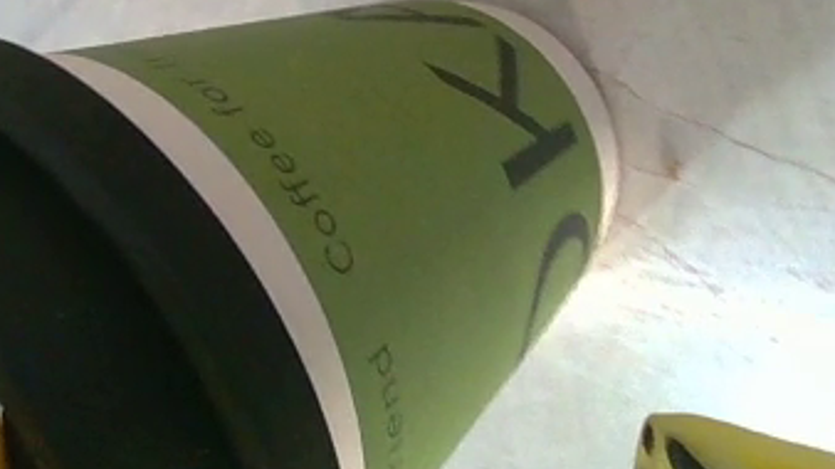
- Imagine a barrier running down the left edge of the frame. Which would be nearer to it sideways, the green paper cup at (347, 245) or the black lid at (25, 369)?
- The black lid.
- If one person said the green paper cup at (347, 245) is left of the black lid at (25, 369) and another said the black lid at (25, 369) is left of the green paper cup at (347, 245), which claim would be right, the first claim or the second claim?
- The second claim.
